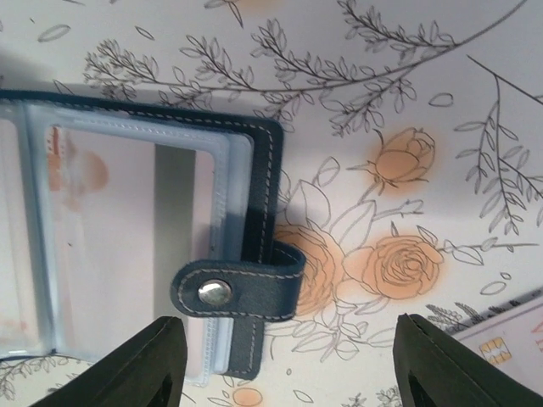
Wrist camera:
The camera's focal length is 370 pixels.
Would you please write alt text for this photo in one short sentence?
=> A dark blue holder with clear sleeves and a snap strap lies on a floral-patterned surface between two black gripper fingers.
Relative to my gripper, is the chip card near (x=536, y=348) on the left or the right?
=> Right.
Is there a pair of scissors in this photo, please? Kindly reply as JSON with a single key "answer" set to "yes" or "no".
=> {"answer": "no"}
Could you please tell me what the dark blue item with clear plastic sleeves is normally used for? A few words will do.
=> Holding cards
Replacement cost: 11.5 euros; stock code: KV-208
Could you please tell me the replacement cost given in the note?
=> 11.5 euros
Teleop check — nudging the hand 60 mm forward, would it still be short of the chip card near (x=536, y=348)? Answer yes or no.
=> No.
